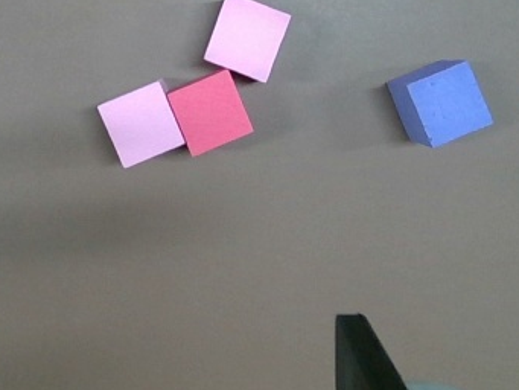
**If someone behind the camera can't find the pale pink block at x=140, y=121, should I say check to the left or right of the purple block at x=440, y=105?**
left

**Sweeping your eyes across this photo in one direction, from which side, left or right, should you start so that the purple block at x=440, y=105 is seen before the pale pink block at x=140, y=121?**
right

